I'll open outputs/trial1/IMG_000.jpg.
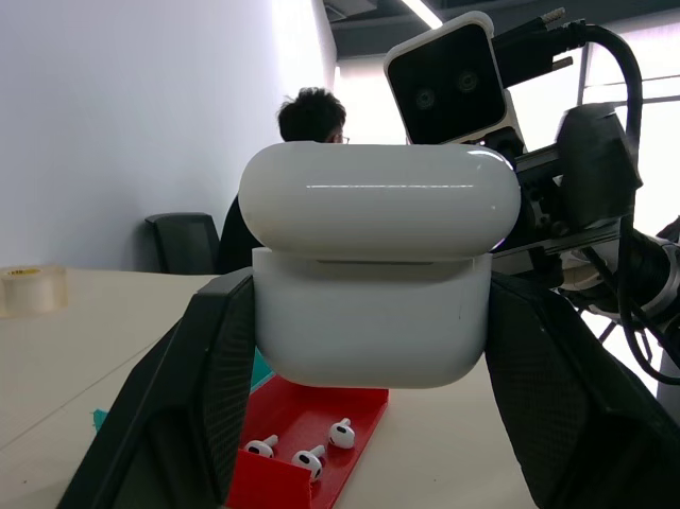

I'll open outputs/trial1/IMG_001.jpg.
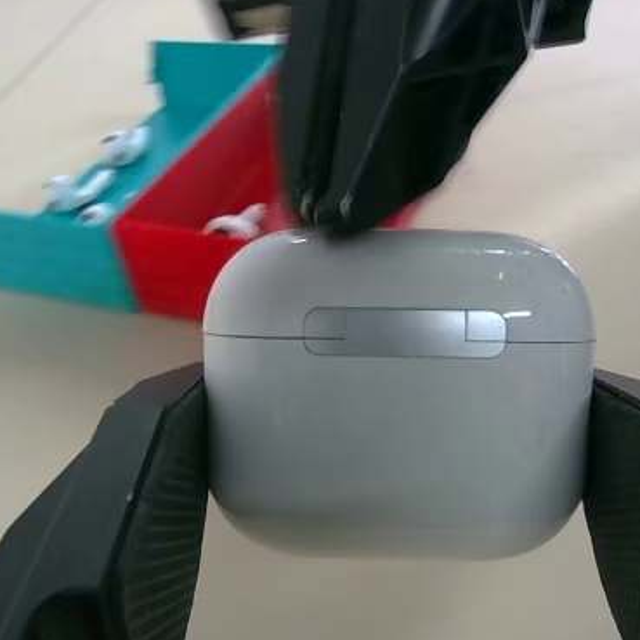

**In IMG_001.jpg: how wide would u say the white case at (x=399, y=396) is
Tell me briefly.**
A grasp on the white case at (x=399, y=396) requires a jaw opening of about 5.0 cm.

